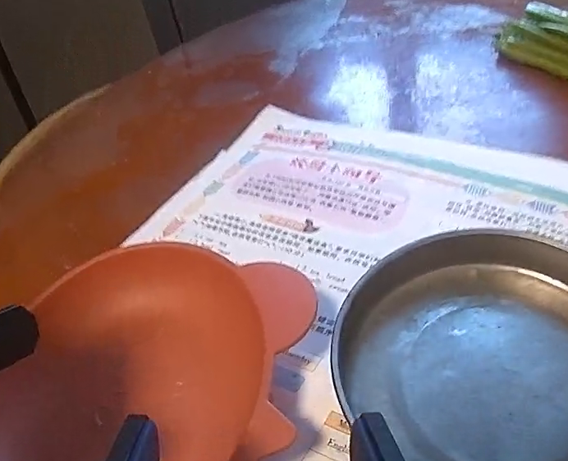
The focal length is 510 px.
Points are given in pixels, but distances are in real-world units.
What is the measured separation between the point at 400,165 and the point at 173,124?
19.8cm

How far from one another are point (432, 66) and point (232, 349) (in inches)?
13.38

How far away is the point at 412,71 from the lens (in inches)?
16.51

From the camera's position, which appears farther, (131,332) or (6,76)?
(6,76)

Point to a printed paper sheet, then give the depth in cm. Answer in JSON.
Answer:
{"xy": [345, 183], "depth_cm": 29.9}

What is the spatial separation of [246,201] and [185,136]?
11.5 cm

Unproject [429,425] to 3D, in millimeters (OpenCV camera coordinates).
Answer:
(56, 72, 174)

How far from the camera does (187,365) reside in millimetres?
202

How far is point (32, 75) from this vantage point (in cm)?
104.9

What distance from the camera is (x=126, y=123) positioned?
0.431 meters

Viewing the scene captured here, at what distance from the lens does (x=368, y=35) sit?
19.97 inches

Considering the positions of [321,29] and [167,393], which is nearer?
[167,393]

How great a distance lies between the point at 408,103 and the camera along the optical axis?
37.2cm

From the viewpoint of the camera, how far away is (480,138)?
0.322 meters

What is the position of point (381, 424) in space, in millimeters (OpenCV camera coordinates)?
(22, 43, 105)

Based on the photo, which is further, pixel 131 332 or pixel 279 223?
pixel 279 223

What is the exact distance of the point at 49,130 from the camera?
1.760 feet

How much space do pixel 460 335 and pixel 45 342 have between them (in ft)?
0.621
